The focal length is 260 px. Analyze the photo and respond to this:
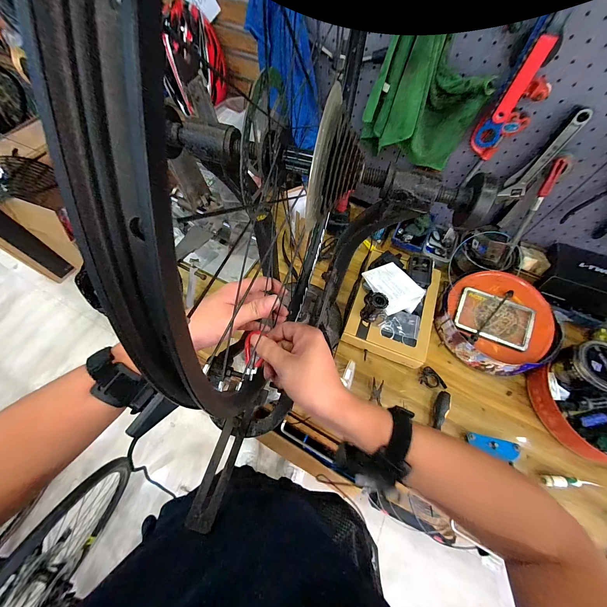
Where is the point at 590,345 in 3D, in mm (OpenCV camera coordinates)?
(722, 105, 650)

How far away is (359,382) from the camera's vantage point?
69.3 cm

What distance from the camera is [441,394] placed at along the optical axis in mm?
673

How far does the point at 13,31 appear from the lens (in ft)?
3.580

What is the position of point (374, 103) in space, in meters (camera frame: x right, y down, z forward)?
(0.180, -0.505, 0.651)

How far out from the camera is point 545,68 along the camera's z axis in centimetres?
52.4

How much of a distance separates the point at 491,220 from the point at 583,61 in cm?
35.5

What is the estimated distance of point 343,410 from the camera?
0.258m

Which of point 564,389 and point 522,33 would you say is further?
point 564,389

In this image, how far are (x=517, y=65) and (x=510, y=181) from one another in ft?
0.851

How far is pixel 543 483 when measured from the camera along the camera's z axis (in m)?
0.602

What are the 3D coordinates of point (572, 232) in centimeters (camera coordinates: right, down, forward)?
(74.7, -19.7, 71.8)

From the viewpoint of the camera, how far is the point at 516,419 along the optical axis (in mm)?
689

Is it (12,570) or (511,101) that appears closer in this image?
(511,101)

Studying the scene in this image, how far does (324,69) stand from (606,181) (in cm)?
74.1

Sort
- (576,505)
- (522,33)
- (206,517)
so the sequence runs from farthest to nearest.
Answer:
(576,505) > (522,33) > (206,517)

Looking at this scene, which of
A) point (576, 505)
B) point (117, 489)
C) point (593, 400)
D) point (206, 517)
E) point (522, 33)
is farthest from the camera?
point (117, 489)

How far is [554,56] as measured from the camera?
1.660 ft

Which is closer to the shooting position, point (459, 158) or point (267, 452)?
point (459, 158)

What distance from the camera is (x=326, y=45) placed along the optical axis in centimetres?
65.8

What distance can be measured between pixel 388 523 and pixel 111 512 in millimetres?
1246

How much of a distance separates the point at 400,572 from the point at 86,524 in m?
1.264

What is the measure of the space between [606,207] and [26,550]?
1.696 metres
